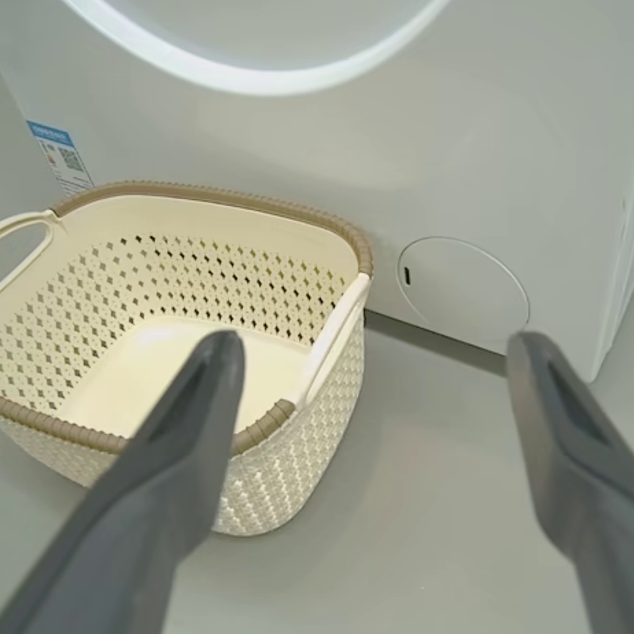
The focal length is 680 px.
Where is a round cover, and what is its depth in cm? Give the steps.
Position in the image: (460, 291)
Edge pixels: (397, 265), (529, 318)
Span in the image = √((529 - 397)² + (318 - 265)²) = 142 px
Physical span ≈ 11.0 cm
Distance from the camera = focal length × physical span / span in the image = 680 × 11.0 / 142 = 52.7 cm
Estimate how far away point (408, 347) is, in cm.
61.4
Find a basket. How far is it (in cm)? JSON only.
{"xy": [294, 456], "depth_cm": 42.4}
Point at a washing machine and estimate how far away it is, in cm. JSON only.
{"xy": [431, 113], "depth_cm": 43.0}
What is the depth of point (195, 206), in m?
0.551
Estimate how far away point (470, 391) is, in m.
0.574
